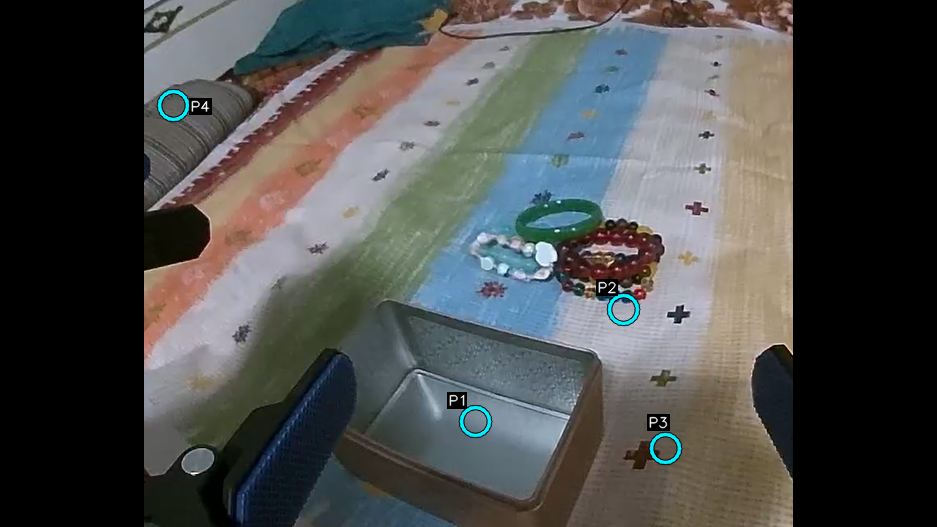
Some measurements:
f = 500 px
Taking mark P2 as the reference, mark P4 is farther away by 417 millimetres.
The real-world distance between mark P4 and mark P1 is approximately 802 millimetres.
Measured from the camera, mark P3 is 252 millimetres away.
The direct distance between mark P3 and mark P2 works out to 117 millimetres.
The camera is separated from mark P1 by 302 millimetres.
